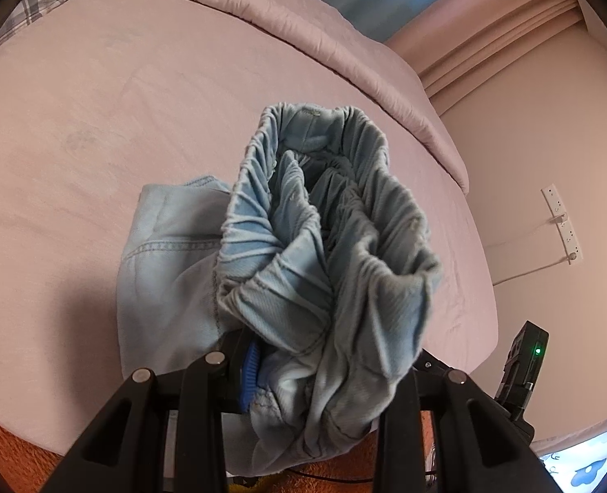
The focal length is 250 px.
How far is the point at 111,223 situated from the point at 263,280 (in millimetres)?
125

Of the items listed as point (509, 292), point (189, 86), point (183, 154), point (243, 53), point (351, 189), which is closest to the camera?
point (351, 189)

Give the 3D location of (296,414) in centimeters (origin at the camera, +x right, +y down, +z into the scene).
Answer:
(-0.2, 6.4, 8.0)

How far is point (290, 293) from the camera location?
3.05 inches

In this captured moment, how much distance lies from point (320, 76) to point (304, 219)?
19.13 inches

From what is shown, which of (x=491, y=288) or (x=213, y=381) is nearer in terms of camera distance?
(x=213, y=381)

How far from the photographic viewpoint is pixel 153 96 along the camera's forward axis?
0.586 feet

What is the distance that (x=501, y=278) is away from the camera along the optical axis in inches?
38.52

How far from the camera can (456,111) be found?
1.275 m

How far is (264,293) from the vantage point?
0.252ft

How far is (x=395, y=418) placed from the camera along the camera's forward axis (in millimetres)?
49

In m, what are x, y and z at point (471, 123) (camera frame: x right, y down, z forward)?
(1.069, -0.781, 1.185)

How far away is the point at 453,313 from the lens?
378mm

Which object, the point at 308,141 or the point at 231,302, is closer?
the point at 231,302

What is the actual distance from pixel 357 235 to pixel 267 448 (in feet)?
0.321

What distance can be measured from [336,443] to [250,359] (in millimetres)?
44

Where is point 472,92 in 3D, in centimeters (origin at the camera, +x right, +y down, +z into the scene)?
(113.9, -104.2, 116.1)

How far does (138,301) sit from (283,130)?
0.119m

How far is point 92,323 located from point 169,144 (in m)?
0.149

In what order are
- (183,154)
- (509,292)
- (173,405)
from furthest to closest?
1. (509,292)
2. (183,154)
3. (173,405)

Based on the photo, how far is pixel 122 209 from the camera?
0.440ft

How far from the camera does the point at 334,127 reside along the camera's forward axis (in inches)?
4.14

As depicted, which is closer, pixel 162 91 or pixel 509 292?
pixel 162 91
